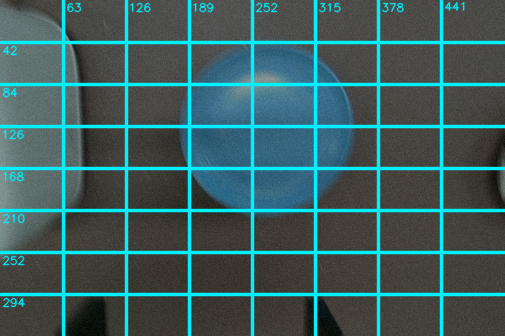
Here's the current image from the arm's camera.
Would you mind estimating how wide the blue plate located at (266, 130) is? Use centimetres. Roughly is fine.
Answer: About 20 centimeters
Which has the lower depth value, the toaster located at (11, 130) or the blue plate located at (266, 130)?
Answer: The toaster
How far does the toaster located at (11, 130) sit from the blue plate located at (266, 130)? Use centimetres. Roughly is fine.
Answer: About 26 centimeters
